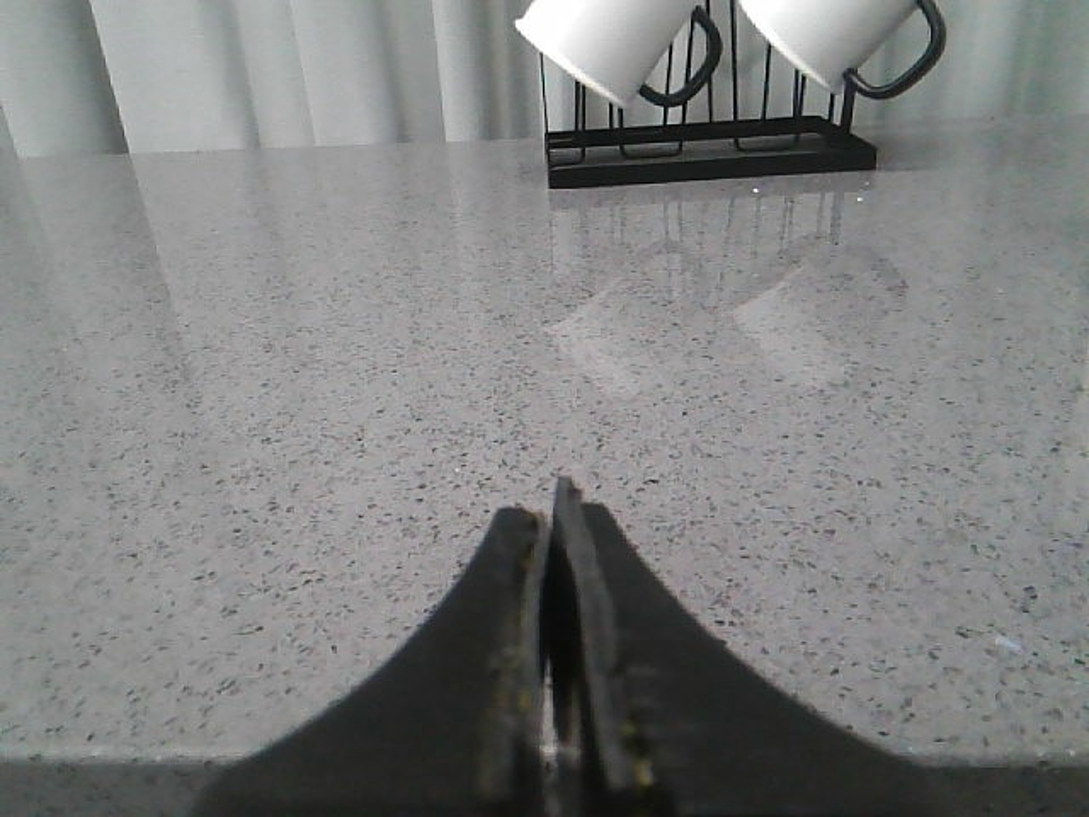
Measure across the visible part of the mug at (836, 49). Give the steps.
Real size ≈ 9.9 cm
Opposite edges: (776, 49), (943, 49)
Size in the image = 943 − 776 = 167 px
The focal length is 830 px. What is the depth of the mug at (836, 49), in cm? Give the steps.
Depth = focal length × real size ÷ size in the image = 830 × 9.9 ÷ 167 = 49.2 cm
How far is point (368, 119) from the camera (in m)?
0.760
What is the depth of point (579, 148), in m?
0.676
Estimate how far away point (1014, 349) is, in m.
0.327
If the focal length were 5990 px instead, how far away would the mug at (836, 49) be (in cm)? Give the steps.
Depth = focal length × real size ÷ size in the image = 5990 × 9.9 ÷ 167 = 355.1 cm
